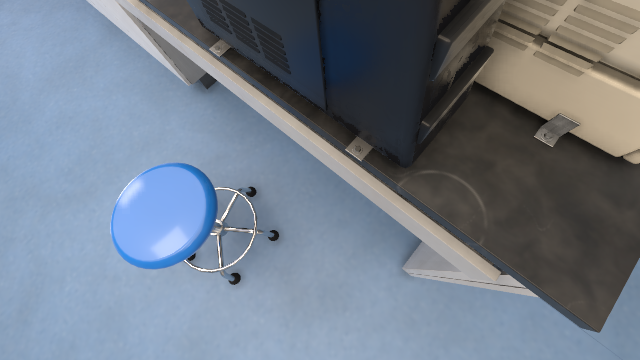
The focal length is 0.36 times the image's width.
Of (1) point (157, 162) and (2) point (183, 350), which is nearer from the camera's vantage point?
(2) point (183, 350)

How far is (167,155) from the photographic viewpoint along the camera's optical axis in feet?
4.493

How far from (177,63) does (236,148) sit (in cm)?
51.0

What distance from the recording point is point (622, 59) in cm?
25.8

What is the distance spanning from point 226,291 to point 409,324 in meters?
0.797

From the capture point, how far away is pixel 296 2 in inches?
9.33

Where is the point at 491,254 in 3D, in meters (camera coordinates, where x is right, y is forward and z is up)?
(0.224, 0.323, -0.097)

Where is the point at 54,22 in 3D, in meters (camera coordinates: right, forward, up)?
(-1.956, 1.823, 1.161)

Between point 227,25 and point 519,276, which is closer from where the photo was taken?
point 519,276

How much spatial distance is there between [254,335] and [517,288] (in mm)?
1003

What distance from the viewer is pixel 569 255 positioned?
31.3cm

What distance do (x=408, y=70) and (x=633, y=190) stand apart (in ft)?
1.248

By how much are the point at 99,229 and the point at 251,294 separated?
876mm

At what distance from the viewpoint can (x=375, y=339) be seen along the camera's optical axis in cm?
100.3

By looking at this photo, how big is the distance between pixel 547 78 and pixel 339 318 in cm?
103.5

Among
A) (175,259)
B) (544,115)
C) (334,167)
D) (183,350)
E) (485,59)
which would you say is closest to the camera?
(485,59)

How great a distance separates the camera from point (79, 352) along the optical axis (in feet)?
3.557

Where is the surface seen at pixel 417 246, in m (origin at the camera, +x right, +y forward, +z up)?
(0.435, 1.103, -0.297)

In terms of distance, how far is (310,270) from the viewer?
1.110 metres

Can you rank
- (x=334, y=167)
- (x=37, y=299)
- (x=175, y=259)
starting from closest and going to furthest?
1. (x=334, y=167)
2. (x=175, y=259)
3. (x=37, y=299)

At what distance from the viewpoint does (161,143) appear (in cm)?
139.8

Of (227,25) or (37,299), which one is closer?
(227,25)

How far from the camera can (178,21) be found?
0.515 m
